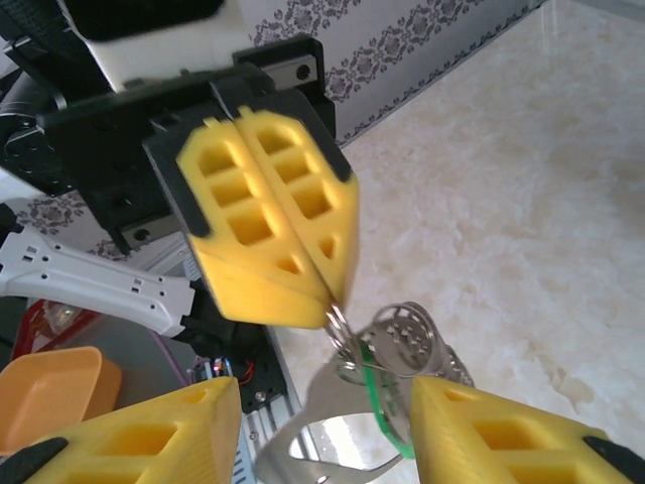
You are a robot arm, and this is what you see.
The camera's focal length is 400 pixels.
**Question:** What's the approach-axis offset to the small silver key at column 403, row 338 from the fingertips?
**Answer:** 2.4 cm.

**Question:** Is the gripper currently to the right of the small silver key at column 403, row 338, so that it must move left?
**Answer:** No.

